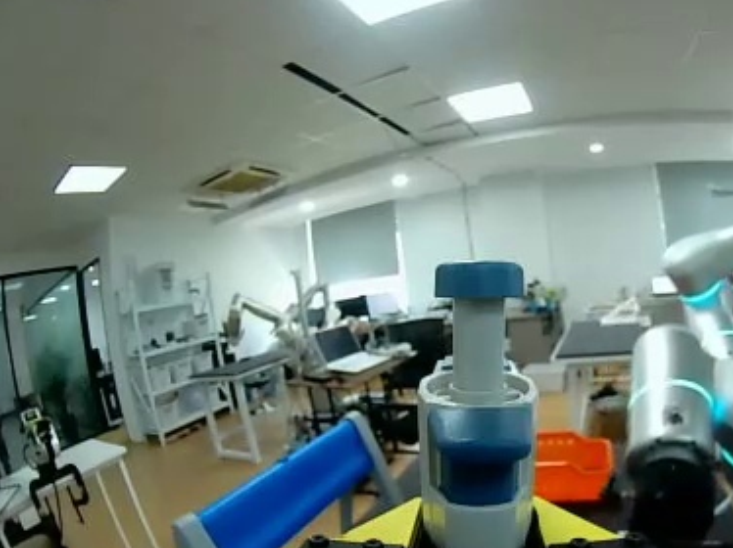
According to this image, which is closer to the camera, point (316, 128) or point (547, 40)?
point (547, 40)

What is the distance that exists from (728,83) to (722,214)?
2649 millimetres

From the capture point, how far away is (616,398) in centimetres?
220.9

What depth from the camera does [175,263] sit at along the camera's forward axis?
16.259 ft

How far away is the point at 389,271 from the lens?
6047mm

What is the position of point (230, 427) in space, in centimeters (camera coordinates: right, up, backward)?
(-154.5, -156.0, -413.8)

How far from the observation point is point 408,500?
73.1cm

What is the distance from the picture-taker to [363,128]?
3.594 metres

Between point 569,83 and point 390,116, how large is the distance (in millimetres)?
1478

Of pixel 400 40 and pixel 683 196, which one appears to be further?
pixel 683 196

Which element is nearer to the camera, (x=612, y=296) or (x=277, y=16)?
(x=277, y=16)

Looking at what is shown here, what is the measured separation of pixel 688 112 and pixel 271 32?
3594 millimetres

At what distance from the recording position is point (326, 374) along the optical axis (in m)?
2.390

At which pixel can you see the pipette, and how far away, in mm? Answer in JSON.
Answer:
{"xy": [477, 447], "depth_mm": 70}

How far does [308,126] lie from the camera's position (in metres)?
3.374

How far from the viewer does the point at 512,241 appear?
17.297 ft

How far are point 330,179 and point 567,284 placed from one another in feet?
10.601

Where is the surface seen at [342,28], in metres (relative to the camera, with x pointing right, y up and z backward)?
(-0.221, 1.370, -2.039)
